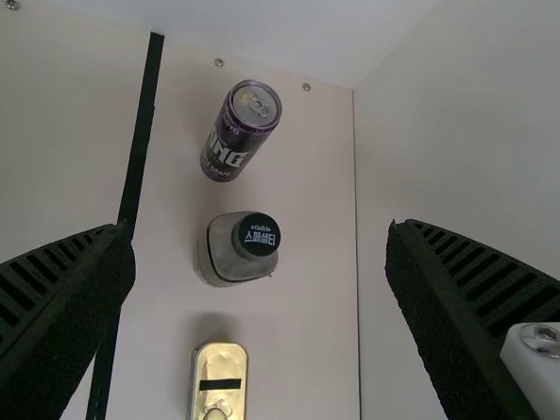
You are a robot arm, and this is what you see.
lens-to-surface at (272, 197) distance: 0.511 metres
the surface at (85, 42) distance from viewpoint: 0.474 metres
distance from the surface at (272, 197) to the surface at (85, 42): 0.312 metres
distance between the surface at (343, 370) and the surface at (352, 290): 0.106 metres
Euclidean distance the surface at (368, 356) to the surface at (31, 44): 0.572 metres
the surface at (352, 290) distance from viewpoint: 0.518 metres
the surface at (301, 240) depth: 0.510 metres
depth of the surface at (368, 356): 0.480 metres
